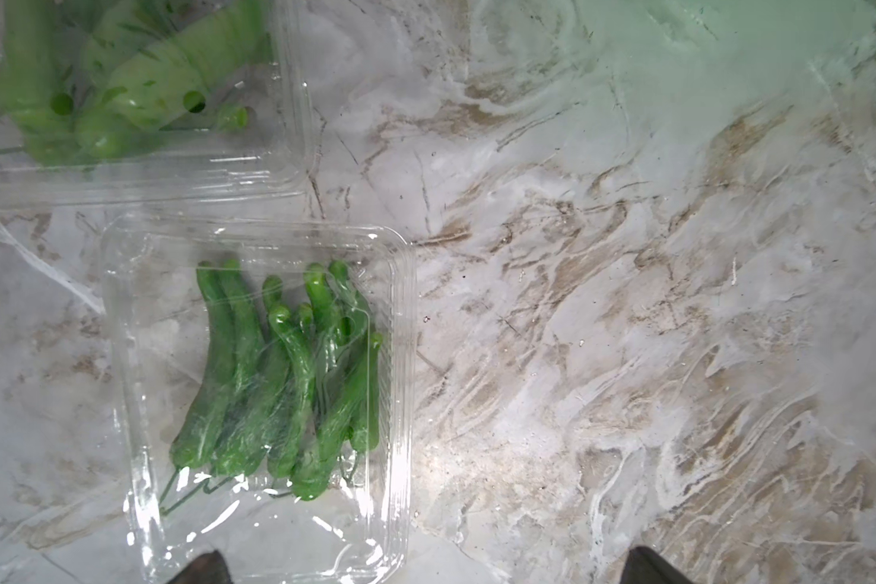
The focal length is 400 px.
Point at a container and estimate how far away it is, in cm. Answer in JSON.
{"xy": [333, 541], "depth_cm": 27.1}
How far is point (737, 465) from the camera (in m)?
0.294
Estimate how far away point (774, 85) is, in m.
0.241
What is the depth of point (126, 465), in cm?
24.5
